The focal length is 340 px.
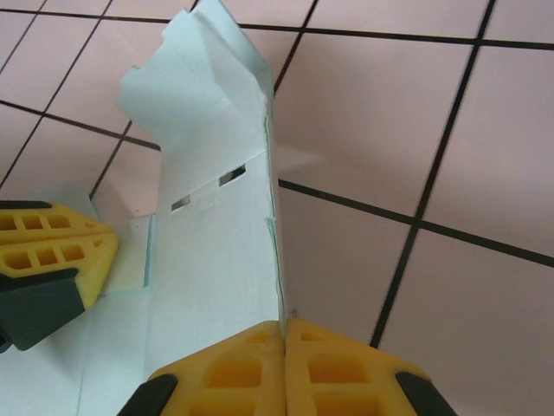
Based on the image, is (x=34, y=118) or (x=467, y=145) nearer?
(x=467, y=145)

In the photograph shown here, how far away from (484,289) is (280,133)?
12.5cm

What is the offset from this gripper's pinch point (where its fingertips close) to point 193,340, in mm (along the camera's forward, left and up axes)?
(66, 41, -26)

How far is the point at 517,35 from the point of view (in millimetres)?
166

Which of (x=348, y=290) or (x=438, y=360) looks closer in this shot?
(x=438, y=360)

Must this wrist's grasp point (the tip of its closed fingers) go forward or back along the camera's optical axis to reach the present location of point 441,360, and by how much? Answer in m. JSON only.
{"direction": "forward", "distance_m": 0.041}

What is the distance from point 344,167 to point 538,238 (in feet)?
0.285

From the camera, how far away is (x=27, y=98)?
29.8cm

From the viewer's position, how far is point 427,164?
161mm

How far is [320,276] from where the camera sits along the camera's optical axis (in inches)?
6.33

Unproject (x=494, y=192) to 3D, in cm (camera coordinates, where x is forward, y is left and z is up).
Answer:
(14.7, -9.4, 0.8)

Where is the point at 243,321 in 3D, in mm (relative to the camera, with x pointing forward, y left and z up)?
(142, 14, -46)

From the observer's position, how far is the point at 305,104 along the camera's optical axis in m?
0.195

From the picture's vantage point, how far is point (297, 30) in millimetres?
215

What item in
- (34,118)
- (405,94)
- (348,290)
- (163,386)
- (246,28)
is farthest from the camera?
(34,118)

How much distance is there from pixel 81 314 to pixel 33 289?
60 millimetres

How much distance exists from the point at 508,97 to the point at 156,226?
0.194m

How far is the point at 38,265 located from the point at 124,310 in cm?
5.1

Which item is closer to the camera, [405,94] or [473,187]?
[473,187]

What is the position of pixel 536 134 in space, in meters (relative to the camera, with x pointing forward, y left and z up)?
(0.148, -0.114, 0.034)

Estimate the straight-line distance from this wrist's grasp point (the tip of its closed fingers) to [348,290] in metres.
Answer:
0.068

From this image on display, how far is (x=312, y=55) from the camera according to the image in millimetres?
205

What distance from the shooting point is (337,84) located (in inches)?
7.57

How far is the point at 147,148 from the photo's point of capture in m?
0.227

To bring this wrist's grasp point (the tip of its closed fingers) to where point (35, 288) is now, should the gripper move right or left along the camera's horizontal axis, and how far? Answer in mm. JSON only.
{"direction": "left", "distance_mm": 108}

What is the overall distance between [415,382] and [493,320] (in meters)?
0.095

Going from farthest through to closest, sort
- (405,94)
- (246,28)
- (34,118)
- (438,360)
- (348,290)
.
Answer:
1. (34,118)
2. (246,28)
3. (405,94)
4. (348,290)
5. (438,360)
